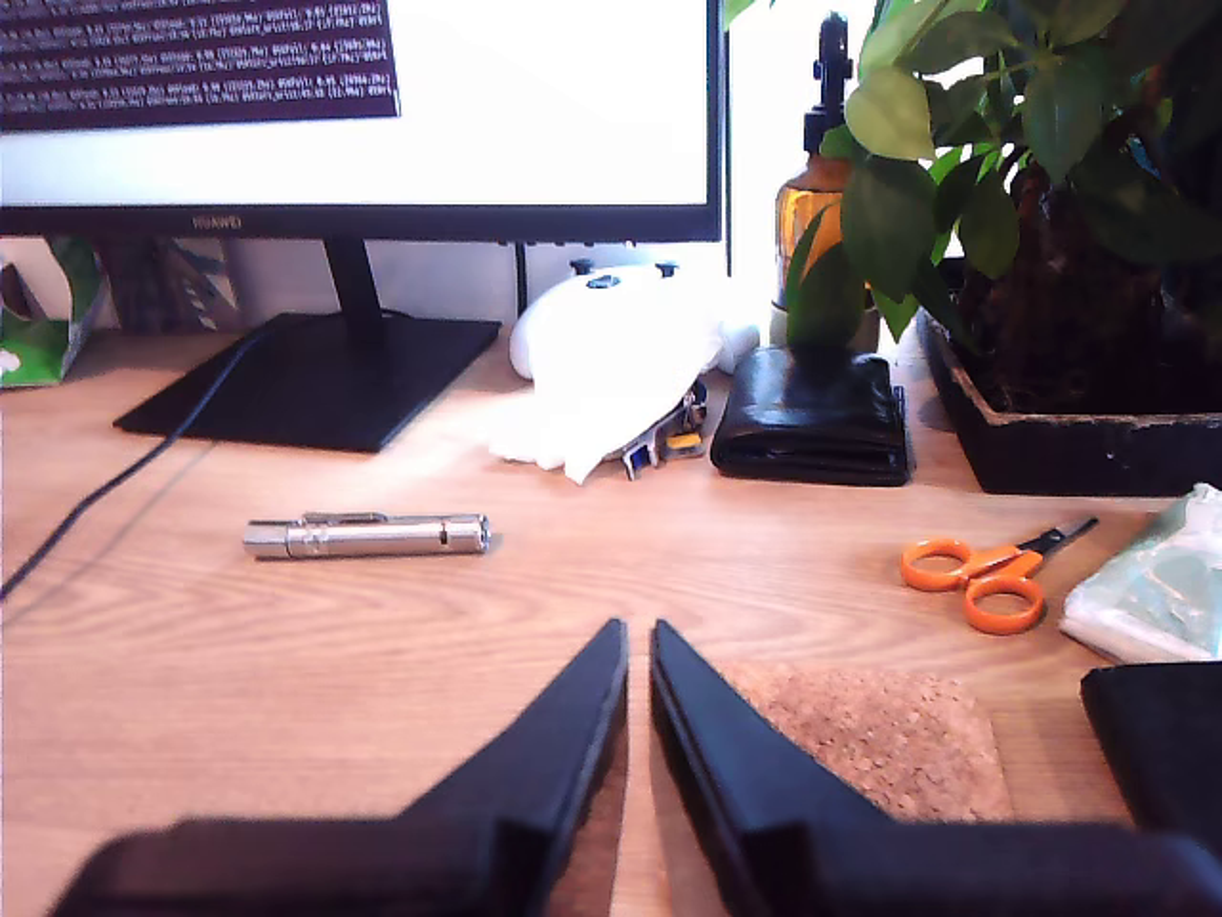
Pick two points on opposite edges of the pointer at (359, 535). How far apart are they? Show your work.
Physical size ~ 11.3 cm
Endpoints: (245, 535), (491, 535)
Size in pixels = 491 - 245 = 246 px
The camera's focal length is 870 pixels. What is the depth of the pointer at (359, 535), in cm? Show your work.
Depth = focal length * physical size / size in pixels = 870 * 11.3 / 246 = 40.0 cm
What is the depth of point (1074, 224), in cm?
38.7
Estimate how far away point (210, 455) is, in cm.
49.7
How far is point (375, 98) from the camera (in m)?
0.422
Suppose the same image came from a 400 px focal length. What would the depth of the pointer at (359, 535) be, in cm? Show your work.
Depth = focal length * physical size / size in pixels = 400 * 11.3 / 246 = 18.4 cm
